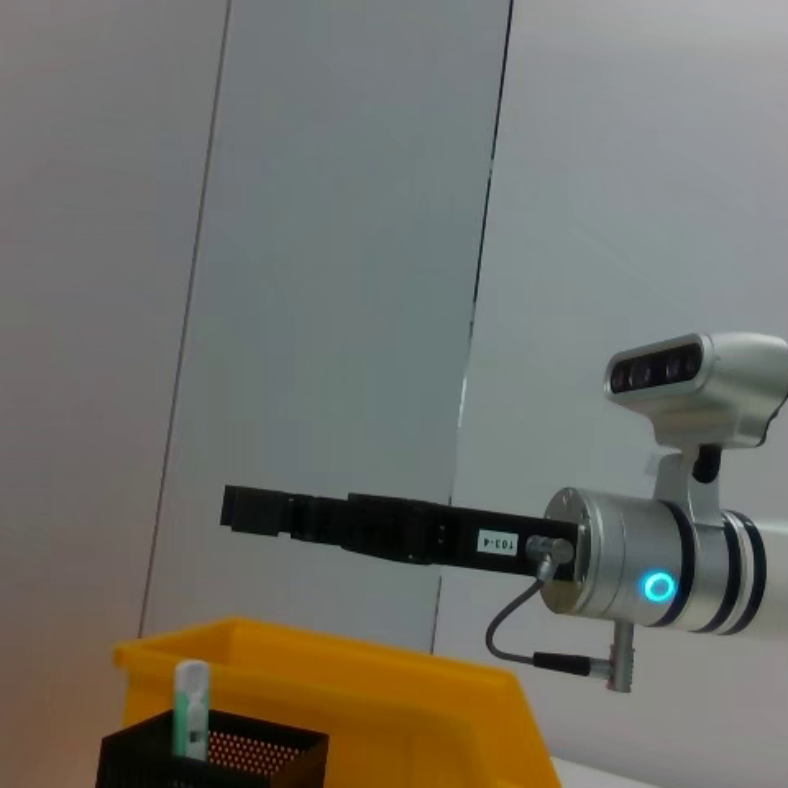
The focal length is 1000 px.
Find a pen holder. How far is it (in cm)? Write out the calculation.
Position in the image: (255, 754)
Endpoints: (100, 749), (327, 749)
Apparent span = 327 − 100 = 227 px
Real span ≈ 9.4 cm
Distance from the camera = focal length × real span ÷ apparent span = 1000 × 9.4 ÷ 227 = 41.4 cm
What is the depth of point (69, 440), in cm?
58.0
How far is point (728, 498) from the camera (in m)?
0.863
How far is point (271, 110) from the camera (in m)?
0.712
